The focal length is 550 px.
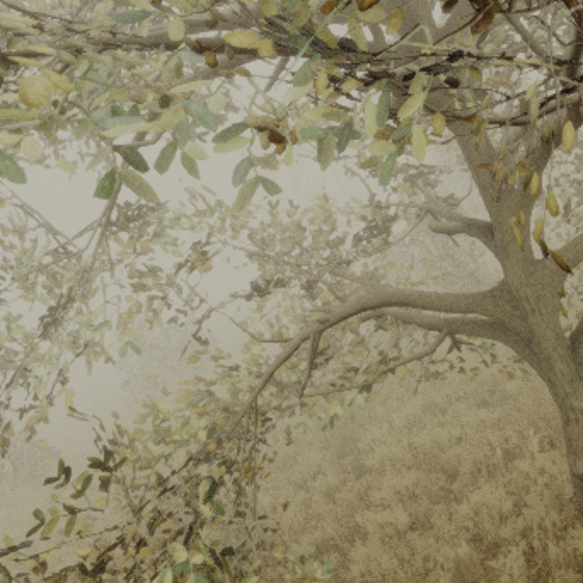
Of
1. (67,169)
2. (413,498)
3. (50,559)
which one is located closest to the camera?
(67,169)

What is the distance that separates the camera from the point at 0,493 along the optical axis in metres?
15.2

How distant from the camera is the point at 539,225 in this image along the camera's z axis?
130 cm

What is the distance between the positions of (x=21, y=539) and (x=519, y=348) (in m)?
10.6

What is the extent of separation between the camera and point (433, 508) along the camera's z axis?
19.5 ft

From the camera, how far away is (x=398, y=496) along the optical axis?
6.10m

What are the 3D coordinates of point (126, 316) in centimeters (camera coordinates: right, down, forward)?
(-128, 20, 446)

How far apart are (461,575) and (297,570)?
1594mm

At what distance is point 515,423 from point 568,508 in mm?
1346

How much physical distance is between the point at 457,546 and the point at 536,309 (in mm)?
2570

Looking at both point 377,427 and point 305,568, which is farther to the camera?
point 377,427

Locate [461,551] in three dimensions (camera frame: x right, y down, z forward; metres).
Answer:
(1.56, 2.37, 4.79)

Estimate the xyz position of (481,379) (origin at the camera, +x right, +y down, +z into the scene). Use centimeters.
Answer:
(293, 135, 806)

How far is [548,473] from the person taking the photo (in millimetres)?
5376

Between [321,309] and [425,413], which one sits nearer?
[321,309]

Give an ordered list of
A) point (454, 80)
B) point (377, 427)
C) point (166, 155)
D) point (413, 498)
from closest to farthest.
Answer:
1. point (454, 80)
2. point (166, 155)
3. point (413, 498)
4. point (377, 427)

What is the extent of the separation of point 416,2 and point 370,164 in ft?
8.57

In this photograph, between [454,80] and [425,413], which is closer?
[454,80]

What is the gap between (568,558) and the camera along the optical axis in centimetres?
422

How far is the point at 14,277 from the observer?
541cm

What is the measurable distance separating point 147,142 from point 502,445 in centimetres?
495

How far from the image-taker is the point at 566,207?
559cm

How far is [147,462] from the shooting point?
4320 millimetres
